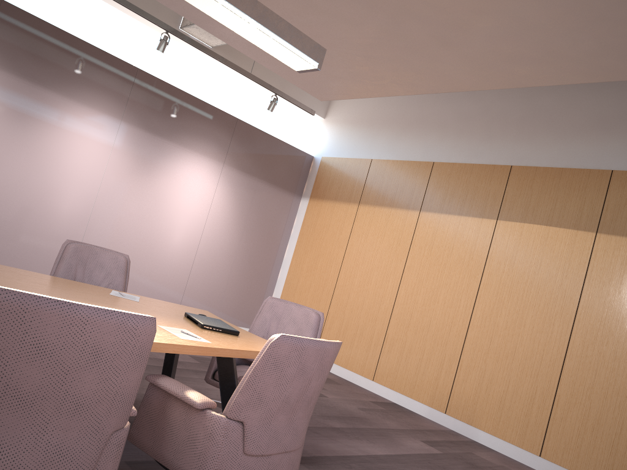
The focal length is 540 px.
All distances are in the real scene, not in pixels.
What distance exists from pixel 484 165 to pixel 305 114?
11.2 feet

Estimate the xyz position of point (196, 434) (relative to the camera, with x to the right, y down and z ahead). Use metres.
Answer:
(-0.43, 0.74, 2.01)

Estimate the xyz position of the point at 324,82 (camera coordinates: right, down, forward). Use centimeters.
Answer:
(12, -154, 551)

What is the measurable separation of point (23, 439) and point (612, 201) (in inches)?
216

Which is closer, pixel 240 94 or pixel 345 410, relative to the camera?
pixel 345 410

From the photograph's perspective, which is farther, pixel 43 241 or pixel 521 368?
pixel 43 241

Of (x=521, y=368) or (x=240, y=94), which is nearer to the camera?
(x=521, y=368)

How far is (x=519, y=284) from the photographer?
19.1ft

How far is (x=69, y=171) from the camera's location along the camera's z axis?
6338mm

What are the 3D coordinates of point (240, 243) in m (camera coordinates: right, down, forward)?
(-1.09, 0.12, 8.07)

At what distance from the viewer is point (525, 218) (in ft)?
19.5

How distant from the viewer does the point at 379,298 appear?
7.09 m

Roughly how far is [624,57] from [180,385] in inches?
132

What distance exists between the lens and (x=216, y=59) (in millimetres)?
5975

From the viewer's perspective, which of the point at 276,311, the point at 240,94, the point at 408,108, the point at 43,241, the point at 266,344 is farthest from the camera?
the point at 240,94

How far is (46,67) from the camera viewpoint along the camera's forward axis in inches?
237

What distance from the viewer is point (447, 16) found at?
3.63m

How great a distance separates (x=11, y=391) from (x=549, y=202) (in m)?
5.58

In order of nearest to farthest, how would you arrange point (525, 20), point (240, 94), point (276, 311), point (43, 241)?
point (525, 20) < point (276, 311) < point (43, 241) < point (240, 94)

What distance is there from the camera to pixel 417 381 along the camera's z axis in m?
6.38

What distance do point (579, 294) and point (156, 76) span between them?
5731 mm

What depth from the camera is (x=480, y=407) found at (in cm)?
576

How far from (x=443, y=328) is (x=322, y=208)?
2.85 meters
